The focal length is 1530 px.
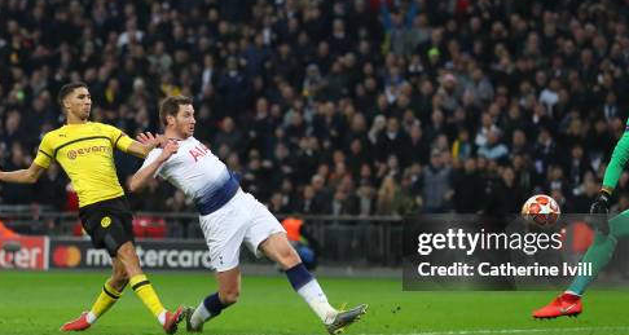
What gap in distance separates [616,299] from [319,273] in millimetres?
8517

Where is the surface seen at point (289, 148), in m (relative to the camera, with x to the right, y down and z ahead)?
(-0.49, -0.38, 29.98)

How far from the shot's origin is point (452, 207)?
26720 millimetres

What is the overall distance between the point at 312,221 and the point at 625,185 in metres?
5.91

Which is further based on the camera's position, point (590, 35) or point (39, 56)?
point (39, 56)

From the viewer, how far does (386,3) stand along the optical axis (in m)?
31.2

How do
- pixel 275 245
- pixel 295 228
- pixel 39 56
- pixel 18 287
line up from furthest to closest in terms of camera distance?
pixel 39 56 → pixel 295 228 → pixel 18 287 → pixel 275 245

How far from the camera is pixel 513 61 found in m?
28.9

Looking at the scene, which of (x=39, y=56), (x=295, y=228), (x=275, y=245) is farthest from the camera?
(x=39, y=56)

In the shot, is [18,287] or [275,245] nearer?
[275,245]

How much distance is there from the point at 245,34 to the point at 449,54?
523 centimetres

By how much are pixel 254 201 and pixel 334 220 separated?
14.5 m

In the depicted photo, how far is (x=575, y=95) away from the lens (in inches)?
1073

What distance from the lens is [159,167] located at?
13.4m

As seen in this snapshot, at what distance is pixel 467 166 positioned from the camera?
26396 mm

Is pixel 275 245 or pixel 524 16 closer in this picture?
pixel 275 245

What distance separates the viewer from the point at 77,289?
904 inches

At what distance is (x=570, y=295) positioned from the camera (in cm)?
1253

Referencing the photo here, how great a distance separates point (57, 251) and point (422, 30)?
326 inches

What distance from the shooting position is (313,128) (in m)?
29.8

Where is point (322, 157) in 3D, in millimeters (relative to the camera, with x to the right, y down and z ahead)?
(161, -199, 29347)

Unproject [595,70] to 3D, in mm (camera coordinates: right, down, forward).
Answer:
(5067, -1748, 27495)

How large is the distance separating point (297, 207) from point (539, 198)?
574 inches
